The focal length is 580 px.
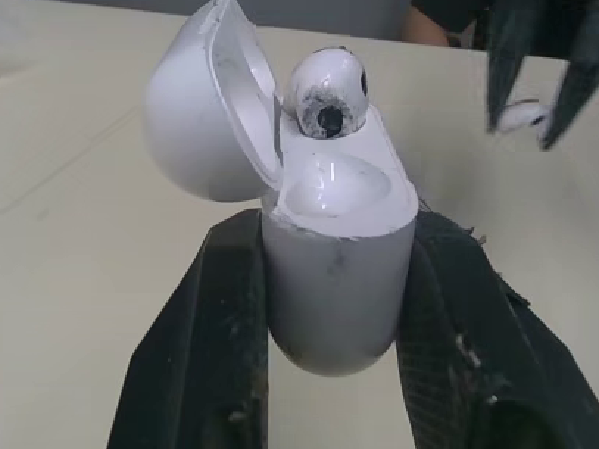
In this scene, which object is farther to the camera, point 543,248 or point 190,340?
point 543,248

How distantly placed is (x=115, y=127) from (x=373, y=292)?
374 millimetres

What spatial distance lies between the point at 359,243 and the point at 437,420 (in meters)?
0.02

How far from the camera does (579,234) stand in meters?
0.32

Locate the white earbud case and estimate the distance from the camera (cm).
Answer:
[337, 299], 7.4 cm

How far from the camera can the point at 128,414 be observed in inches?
2.42

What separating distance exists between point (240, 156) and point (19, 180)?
12.64 inches

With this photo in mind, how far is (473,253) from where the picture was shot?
74mm

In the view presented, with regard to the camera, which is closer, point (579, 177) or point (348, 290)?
point (348, 290)

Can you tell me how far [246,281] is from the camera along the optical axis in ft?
0.23

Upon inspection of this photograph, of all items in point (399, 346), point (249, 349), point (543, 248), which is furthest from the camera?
point (543, 248)

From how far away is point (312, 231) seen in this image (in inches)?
2.75

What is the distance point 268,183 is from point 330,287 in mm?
15

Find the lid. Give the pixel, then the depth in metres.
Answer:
(195,103), 0.069 metres

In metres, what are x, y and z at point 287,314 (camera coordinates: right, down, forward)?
(-0.002, 0.012, 0.079)

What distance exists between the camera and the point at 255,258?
7.4 cm

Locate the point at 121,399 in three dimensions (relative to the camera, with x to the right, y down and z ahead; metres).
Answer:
(-0.019, 0.019, 0.063)

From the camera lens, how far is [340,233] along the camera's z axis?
69 mm

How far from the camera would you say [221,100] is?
2.72 inches
